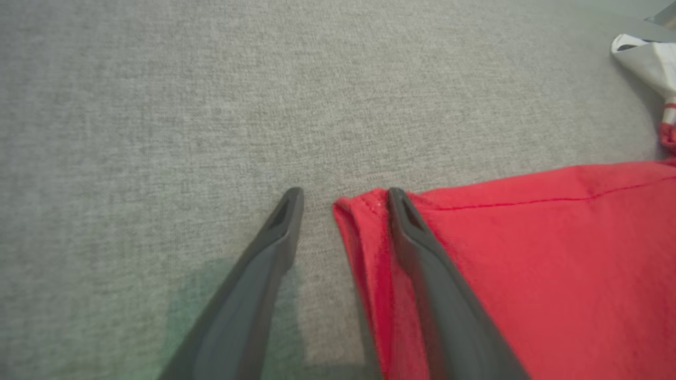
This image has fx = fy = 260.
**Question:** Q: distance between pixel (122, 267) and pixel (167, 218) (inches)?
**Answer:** 0.7 in

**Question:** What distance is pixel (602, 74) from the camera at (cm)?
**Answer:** 17.9 cm

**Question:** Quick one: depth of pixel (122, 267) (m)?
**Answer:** 0.073 m

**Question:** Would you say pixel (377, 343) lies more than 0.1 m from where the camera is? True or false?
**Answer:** False

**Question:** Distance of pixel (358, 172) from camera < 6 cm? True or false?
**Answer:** False

